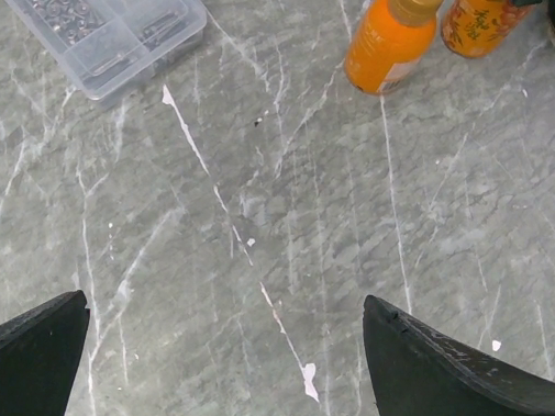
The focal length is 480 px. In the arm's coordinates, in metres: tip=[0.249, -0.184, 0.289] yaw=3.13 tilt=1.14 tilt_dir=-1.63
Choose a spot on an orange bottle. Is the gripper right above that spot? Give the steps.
Orange bottle: at (395, 32)
Going straight down, the gripper lands at: (206, 347)
Gap right in the image ≈ 0.147 m
Gap up in the image ≈ 0.254 m
Image right, in the arm's axes = (cos(yaw), sin(yaw)) = (cos(3.13), sin(3.13)) = (-1.000, 0.012)
Image up, in the arm's axes = (-sin(yaw), cos(yaw)) = (-0.012, -1.000)
Move = gap right × image right + gap up × image up = 0.147 × (-1.000, 0.012) + 0.254 × (-0.012, -1.000) = (-0.150, -0.252) m
Target = tip + move = (0.249, -0.184) + (-0.150, -0.252) = (0.099, -0.436) m
Distance to move = √((-0.150)² + (-0.252)²) = 0.293 m
Lined up (within 0.02 m)? 0.293 ≥ 0.02, so no
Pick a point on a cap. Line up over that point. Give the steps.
Cap: at (408, 7)
Going straight down, the gripper lands at: (206, 347)
Gap right in the image ≈ 0.148 m
Gap up in the image ≈ 0.257 m
Image right, in the arm's axes = (cos(yaw), sin(yaw)) = (cos(3.13), sin(3.13)) = (-1.000, 0.012)
Image up, in the arm's axes = (-sin(yaw), cos(yaw)) = (-0.012, -1.000)
Move = gap right × image right + gap up × image up = 0.148 × (-1.000, 0.012) + 0.257 × (-0.012, -1.000) = (-0.151, -0.255) m
Target = tip + move = (0.249, -0.184) + (-0.151, -0.255) = (0.098, -0.439) m
Distance to move = √((-0.151)² + (-0.255)²) = 0.296 m
Lined up before the move (within 0.02 m)? 0.296 ≥ 0.02, so no
